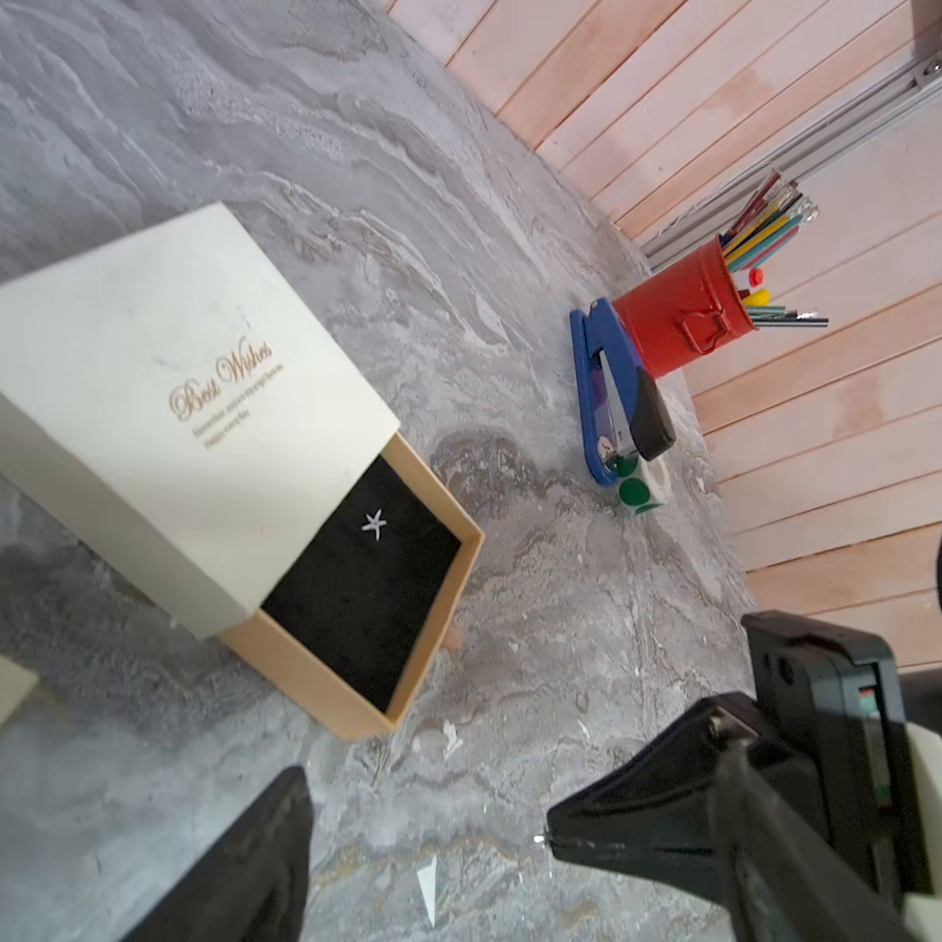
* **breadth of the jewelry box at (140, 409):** 0.10 m
